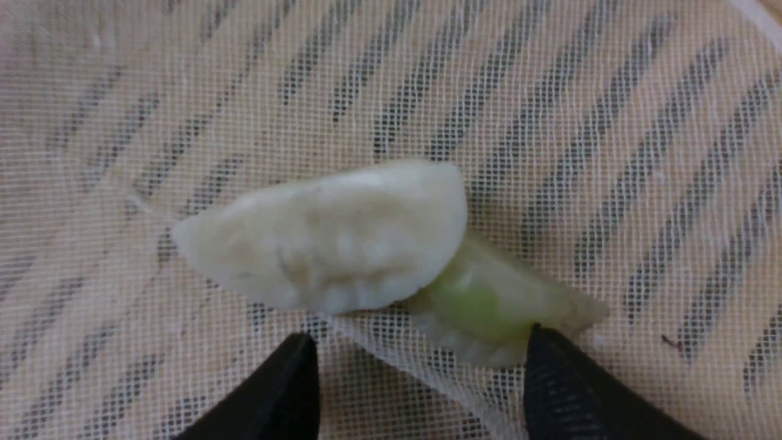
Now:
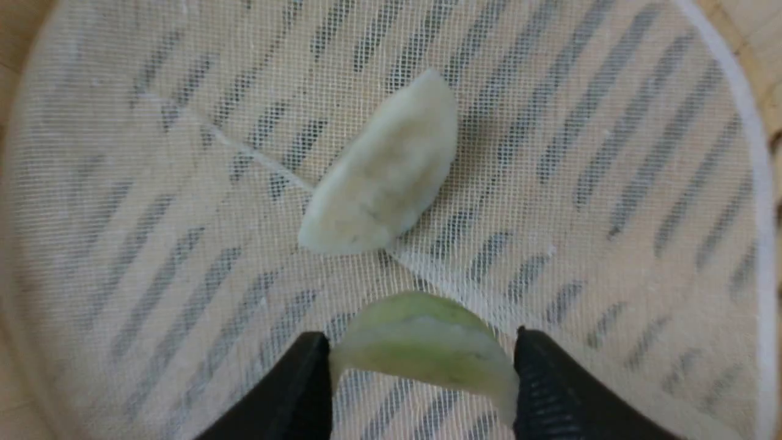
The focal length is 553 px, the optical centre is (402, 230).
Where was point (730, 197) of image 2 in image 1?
out of view
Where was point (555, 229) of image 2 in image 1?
[606, 350]
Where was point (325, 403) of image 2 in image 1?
on the gripper
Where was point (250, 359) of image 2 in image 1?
out of view
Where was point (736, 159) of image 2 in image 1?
out of view
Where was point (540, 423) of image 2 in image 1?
on the gripper
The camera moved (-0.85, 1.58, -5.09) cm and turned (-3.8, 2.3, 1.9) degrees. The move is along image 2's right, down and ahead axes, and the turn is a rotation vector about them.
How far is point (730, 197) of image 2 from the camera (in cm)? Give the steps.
Match in image 1: out of view, so can't triangulate
Depth by eye ~ 16.4 cm
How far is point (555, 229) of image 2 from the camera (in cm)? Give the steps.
Match in image 1: (606, 350)
Lens distortion: small
Corrected for the turn = (606, 350) rotated by (3.8, -2.3, -1.9) degrees = (582, 304)
Disparity in y = 304 - 229 = 75 px
Pixels from centre = 304 - 230 = 74 px
Depth = (focal length * move down - pixels from centre * move ahead) / disparity = (553 * 1.58 - 74 * (-5.09)) / 75 = (873.74 - (-376.66)) / 75 = 1250.4 / 75 = 16.7 cm
